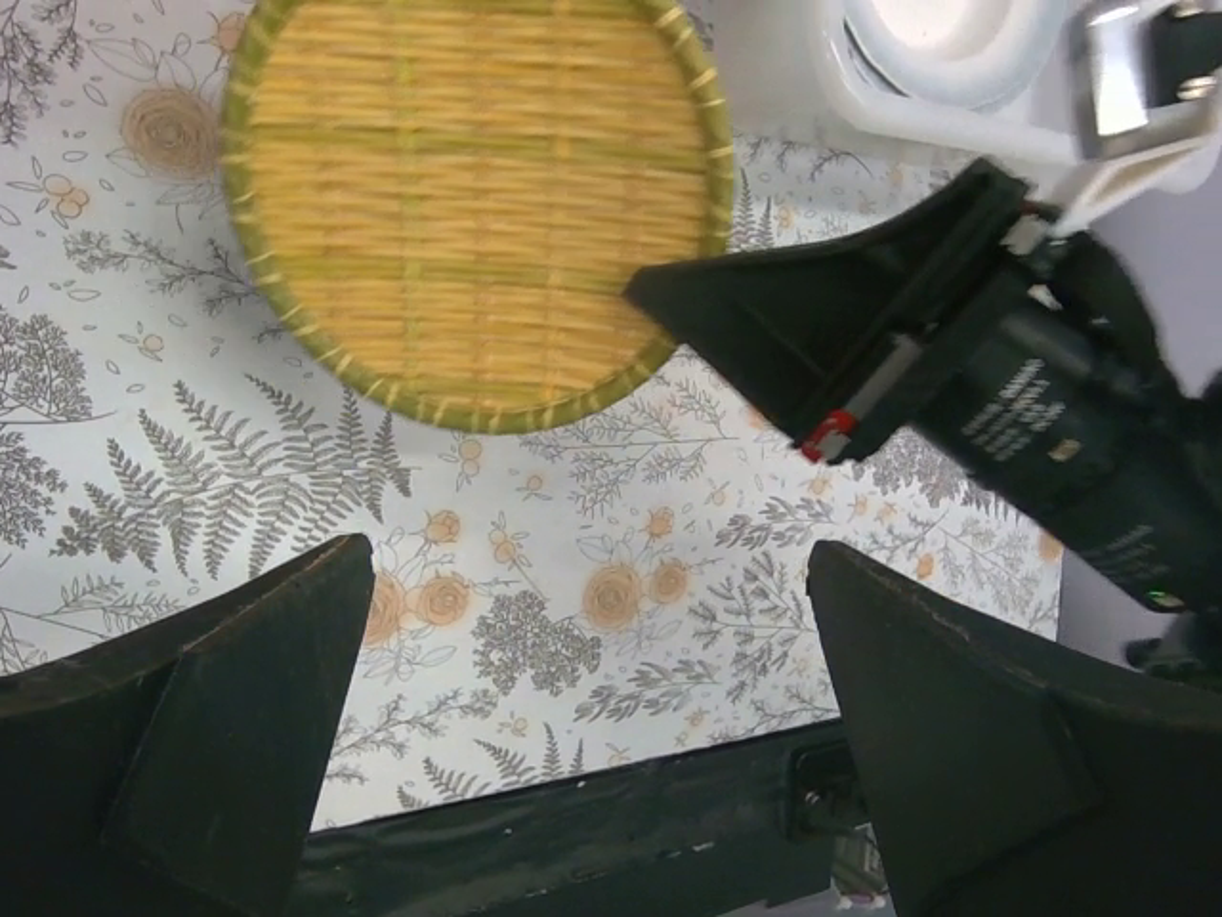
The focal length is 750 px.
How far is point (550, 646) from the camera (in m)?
0.44
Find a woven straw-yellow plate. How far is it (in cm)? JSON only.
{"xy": [455, 172], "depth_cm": 26.2}
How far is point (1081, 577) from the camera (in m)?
0.72
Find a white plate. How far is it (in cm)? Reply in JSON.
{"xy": [948, 52], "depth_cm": 44.7}
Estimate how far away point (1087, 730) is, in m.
0.07
